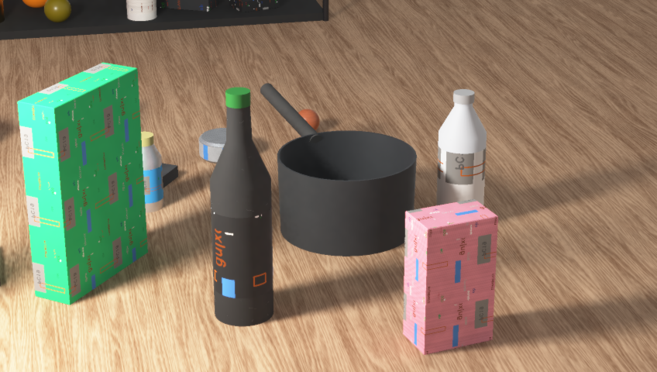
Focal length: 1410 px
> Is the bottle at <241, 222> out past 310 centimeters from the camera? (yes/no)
no
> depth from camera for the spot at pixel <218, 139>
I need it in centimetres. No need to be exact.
From the viewpoint of this photo, the spot at pixel <218, 139> is 231 centimeters away.
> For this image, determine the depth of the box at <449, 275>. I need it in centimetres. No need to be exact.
The distance from the camera to the box at <449, 275> is 169 centimeters.
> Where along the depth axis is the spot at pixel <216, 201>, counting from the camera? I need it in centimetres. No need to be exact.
The spot at pixel <216, 201> appears at a camera distance of 173 centimeters.
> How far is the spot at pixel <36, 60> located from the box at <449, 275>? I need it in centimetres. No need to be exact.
Straight-line distance, the spot at pixel <36, 60> to the box at <449, 275>: 140 centimeters.
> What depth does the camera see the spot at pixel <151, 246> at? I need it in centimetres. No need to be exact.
From the lens, the spot at pixel <151, 246> is about 201 centimeters away.
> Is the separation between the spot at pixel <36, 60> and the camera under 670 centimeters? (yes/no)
yes
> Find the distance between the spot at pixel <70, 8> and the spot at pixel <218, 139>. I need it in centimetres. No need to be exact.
The distance separating the spot at pixel <70, 8> and the spot at pixel <218, 139> is roughly 85 centimeters.
